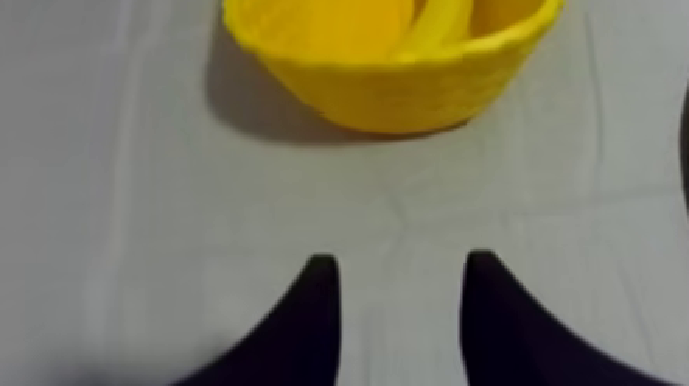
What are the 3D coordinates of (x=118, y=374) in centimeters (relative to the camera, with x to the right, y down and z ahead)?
(-15.2, 12.2, 37.0)

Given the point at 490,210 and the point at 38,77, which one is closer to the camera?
the point at 490,210

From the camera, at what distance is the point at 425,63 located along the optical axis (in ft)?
0.964

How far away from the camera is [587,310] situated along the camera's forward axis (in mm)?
342

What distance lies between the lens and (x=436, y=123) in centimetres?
38.0

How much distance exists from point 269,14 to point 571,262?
10.13 inches

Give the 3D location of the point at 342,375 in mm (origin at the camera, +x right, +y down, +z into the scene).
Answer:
(-2, 109, 348)

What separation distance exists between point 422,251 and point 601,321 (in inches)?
4.75

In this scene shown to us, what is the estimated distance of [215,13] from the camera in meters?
0.475

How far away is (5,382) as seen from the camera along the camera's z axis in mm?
379

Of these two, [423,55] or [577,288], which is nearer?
[423,55]

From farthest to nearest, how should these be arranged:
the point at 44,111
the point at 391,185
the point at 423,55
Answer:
the point at 44,111, the point at 391,185, the point at 423,55

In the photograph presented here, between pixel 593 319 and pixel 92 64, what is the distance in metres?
0.436

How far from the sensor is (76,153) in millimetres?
443

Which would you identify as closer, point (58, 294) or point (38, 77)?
point (58, 294)

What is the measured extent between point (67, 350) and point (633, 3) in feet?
1.639

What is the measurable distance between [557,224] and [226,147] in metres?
0.233

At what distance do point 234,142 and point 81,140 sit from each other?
13.4 centimetres

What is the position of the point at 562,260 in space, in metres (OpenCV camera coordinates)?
(0.135, 0.043, 0.357)

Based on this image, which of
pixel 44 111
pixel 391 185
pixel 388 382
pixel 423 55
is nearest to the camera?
pixel 423 55

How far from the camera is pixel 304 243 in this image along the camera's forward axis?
0.387 m

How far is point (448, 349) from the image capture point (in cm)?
34.6

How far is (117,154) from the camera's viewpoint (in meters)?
0.436
